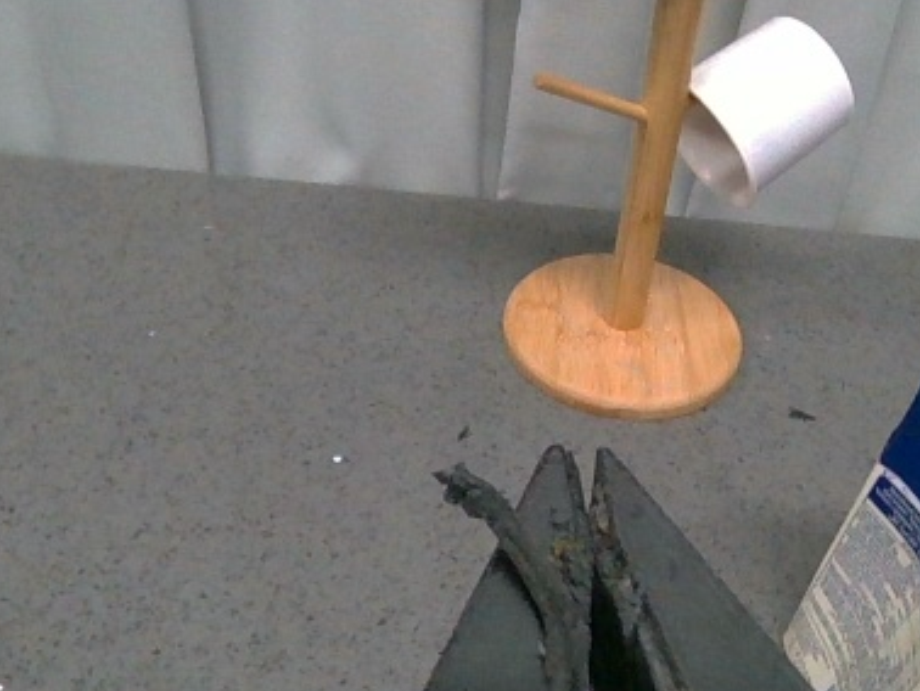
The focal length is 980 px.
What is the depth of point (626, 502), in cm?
8.8
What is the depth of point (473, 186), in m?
0.651
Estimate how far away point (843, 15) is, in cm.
55.5
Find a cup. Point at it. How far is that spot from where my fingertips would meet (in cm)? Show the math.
Where the fingertips would meet: pixel (574, 481), depth ≈ 10.2 cm
Cup: pixel (772, 96), depth ≈ 44.8 cm
Ahead = object depth - fingertip depth = 44.8 - 10.2 = 34.6 cm
Right of the fingertips ≈ 12.7 cm
Down from the fingertips ≈ -11.5 cm
Total distance = sqrt(ahead^2 + right^2 + down^2) = sqrt(34.6^2 + 12.7^2 + (-11.5)^2) = 38.6 cm
